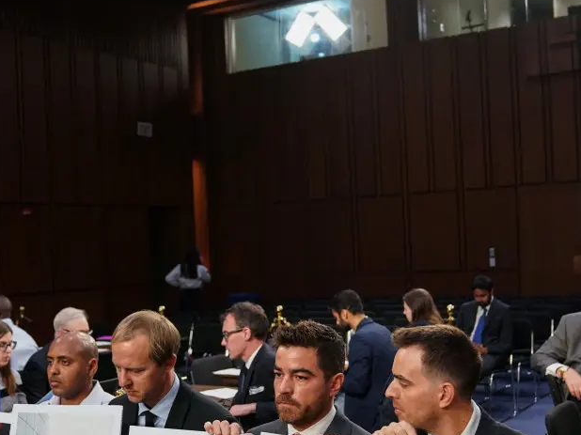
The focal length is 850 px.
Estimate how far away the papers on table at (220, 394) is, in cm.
564.6
